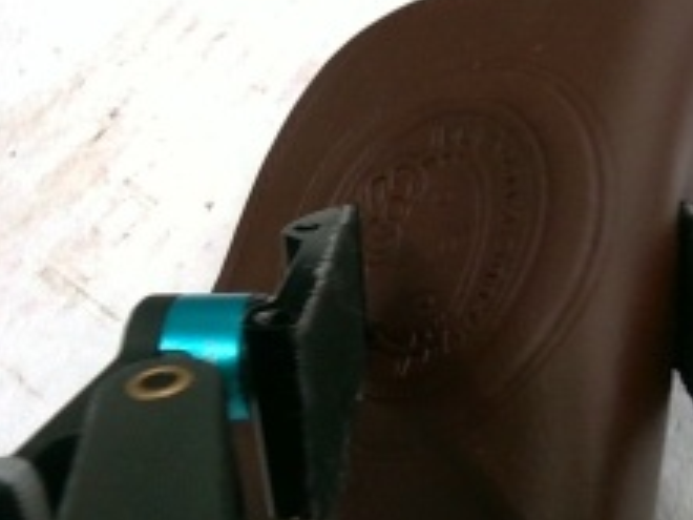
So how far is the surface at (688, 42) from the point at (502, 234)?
43 millimeters
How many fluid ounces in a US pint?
16 fluid ounces
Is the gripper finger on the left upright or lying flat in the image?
Roughly upright
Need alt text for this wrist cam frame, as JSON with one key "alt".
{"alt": "Close-up of a black gripper with a teal metallic part in front of a dark brown object with an embossed oval emblem"}
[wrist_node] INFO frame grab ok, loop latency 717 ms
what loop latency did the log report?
717 ms
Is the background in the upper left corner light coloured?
Yes, it's a whitish surface with some brownish marks.
